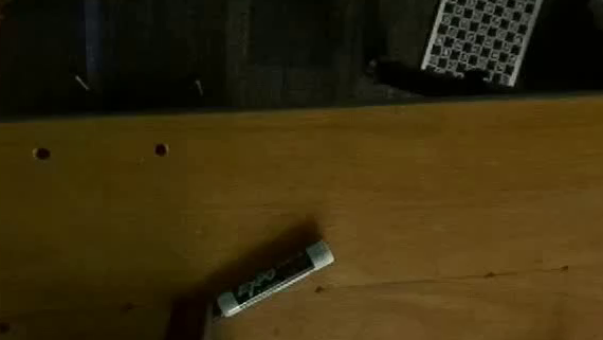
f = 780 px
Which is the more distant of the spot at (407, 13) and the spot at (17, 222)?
spot at (407, 13)
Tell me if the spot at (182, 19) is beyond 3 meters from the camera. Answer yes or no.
No
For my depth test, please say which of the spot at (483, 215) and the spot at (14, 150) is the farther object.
spot at (483, 215)
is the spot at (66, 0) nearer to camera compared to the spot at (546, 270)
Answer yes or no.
No
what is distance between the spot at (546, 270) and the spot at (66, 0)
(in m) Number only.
0.998
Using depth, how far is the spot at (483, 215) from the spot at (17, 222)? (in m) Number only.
0.354
